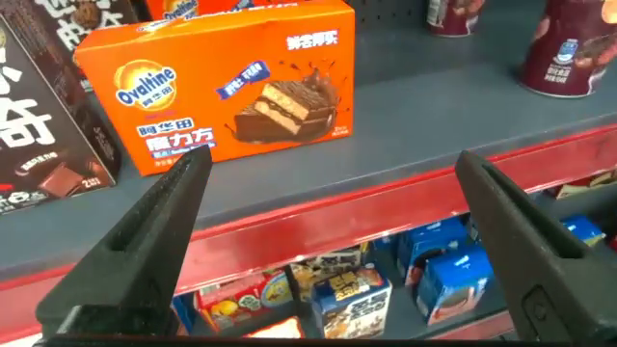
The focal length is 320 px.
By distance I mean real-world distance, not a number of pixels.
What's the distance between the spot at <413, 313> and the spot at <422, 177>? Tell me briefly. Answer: That's roughly 43.2 centimetres.
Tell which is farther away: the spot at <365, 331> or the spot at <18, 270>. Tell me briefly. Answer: Farther: the spot at <365, 331>
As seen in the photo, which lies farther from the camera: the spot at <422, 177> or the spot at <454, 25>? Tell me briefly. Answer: the spot at <454, 25>
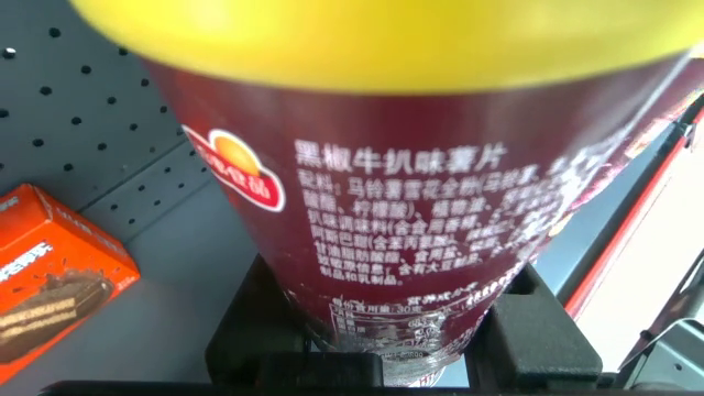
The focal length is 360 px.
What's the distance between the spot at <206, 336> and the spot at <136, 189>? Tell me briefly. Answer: That's roughly 12.8 centimetres.
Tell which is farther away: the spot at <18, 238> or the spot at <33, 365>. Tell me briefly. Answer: Farther: the spot at <33, 365>
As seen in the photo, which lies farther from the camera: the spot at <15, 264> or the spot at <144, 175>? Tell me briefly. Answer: the spot at <144, 175>
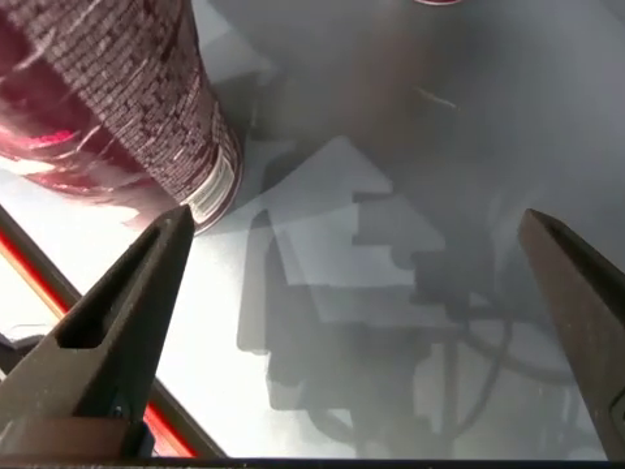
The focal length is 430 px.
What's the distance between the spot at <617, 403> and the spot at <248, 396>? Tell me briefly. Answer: That's roughly 14.3 centimetres.
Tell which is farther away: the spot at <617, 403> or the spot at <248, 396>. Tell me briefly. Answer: Farther: the spot at <248, 396>
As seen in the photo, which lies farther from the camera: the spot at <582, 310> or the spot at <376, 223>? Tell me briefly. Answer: the spot at <376, 223>
